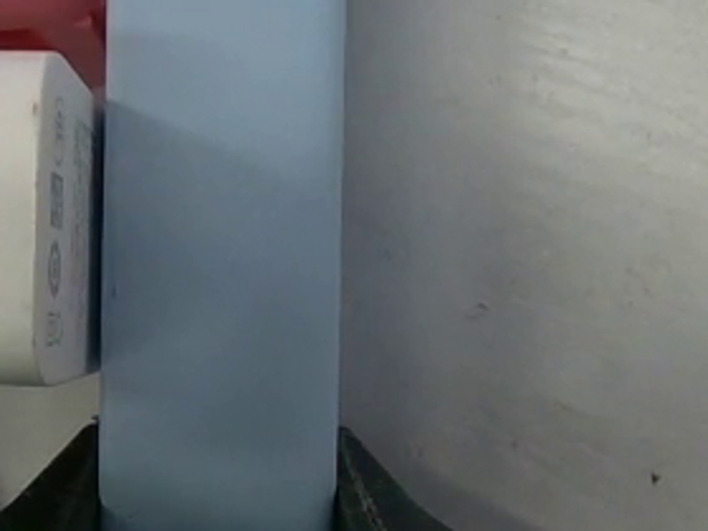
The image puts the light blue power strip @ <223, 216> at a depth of one hundred nine millimetres.
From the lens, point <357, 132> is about one hundred fifty-four millimetres away.
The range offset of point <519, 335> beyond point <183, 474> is thirty-two millimetres.
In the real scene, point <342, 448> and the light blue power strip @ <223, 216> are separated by thirty-eight millimetres, point to point.
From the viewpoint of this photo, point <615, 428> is one hundred thirty-six millimetres away.
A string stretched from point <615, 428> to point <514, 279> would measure twenty-four millimetres.
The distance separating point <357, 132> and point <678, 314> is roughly fifty-three millimetres.
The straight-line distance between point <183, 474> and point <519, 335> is fifty-five millimetres.
